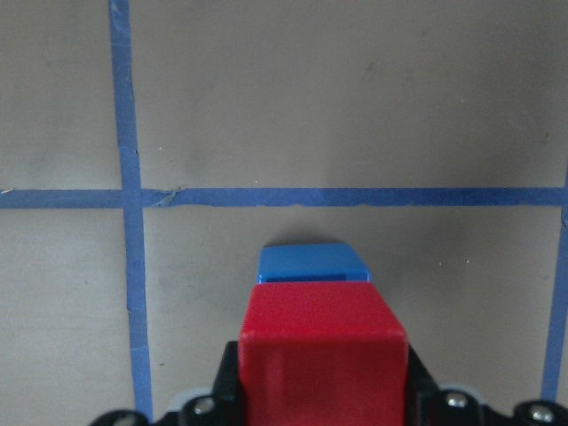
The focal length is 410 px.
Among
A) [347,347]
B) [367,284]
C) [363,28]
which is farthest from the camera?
[363,28]

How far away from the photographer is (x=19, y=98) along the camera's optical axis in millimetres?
206

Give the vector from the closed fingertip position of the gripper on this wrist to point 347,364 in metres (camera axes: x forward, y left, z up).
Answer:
(-0.036, -0.007, 0.012)

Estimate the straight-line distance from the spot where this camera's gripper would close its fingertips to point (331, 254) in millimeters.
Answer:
57

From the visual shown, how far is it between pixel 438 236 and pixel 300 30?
12.9 centimetres

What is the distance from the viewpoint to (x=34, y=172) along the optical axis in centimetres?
21.2

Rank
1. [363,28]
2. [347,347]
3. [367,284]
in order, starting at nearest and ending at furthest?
1. [347,347]
2. [367,284]
3. [363,28]

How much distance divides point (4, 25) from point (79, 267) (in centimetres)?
12.6

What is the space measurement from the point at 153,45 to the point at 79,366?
0.584ft

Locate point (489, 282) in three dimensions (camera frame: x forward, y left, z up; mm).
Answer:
(229, -113, -39)

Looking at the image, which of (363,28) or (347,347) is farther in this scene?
(363,28)

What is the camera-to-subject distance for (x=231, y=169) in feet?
0.70

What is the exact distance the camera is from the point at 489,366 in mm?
237

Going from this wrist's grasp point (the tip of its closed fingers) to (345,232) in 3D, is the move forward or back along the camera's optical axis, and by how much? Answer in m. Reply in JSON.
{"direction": "forward", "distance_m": 0.062}

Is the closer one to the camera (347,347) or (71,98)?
(347,347)

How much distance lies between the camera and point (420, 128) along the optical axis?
214mm

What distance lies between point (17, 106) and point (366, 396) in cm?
21.0

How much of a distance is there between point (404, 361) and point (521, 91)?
6.40 inches

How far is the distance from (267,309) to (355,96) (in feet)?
0.40

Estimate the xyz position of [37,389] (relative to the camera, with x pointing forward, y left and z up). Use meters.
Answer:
(0.232, 0.141, -0.100)

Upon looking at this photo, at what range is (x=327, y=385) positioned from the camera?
0.12 m

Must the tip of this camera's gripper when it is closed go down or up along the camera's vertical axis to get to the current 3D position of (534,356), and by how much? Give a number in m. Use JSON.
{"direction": "down", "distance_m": 0.025}

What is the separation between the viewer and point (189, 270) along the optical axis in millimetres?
223

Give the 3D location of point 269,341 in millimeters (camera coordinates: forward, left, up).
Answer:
(123, 5, -38)

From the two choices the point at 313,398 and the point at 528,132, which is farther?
the point at 528,132

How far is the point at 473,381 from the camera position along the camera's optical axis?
0.782ft

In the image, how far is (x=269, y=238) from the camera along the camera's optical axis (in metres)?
0.22
